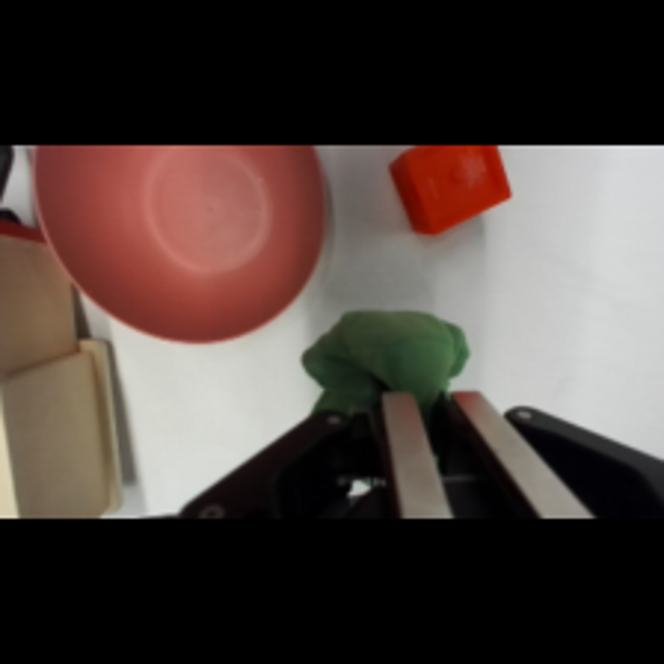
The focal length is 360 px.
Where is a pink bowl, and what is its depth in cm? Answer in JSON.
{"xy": [176, 244], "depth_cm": 27.8}
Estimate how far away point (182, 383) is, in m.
0.32
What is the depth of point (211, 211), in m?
0.27
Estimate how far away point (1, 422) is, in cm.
19.5
